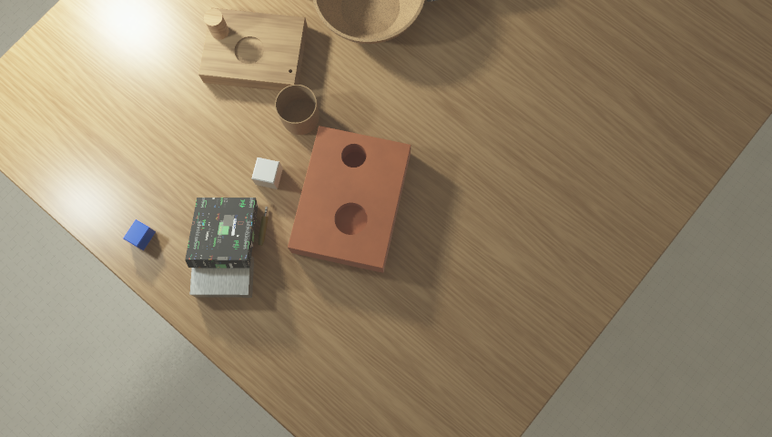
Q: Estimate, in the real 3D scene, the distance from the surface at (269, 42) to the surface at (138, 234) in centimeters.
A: 31.1
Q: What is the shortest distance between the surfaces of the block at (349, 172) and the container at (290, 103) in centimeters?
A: 1.2
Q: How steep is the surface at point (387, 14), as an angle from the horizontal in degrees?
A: 0
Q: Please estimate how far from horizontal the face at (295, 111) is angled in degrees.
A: 0
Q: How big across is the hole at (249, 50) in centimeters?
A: 4.1
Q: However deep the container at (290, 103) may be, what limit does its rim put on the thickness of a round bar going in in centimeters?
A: 5.2
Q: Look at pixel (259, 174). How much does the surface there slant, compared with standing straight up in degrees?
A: 89
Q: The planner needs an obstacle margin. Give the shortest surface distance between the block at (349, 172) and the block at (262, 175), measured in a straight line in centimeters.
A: 3.9
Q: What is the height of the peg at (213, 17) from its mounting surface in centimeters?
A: 4.0
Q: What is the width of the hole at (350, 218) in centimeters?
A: 4.2
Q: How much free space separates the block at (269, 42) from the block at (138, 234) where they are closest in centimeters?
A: 21.2
